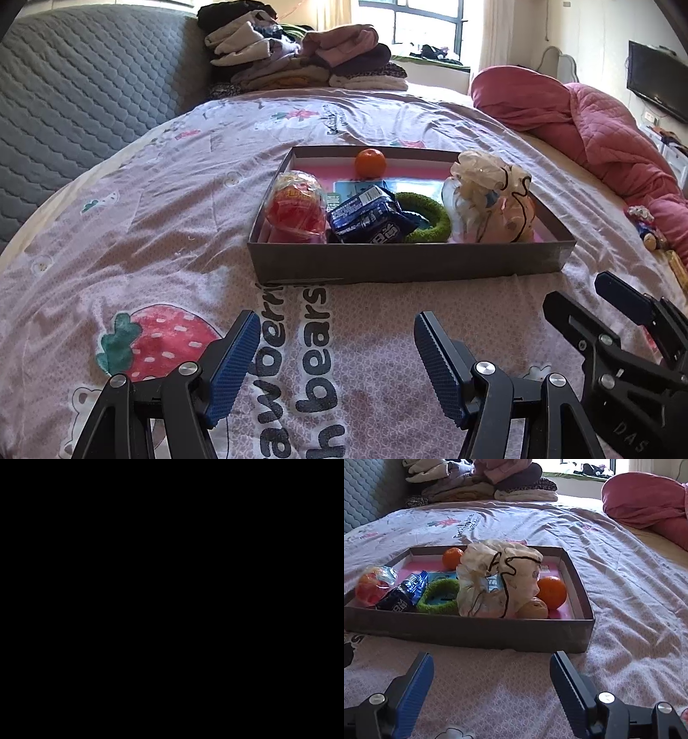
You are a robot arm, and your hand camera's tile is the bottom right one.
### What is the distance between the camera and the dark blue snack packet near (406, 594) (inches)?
8.1

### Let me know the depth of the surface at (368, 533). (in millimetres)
600

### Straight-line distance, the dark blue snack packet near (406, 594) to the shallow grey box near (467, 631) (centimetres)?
8.0

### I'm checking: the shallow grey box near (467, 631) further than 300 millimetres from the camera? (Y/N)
N.

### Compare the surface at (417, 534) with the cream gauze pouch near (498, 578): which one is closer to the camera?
cream gauze pouch near (498, 578)

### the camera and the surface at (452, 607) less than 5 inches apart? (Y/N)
N.

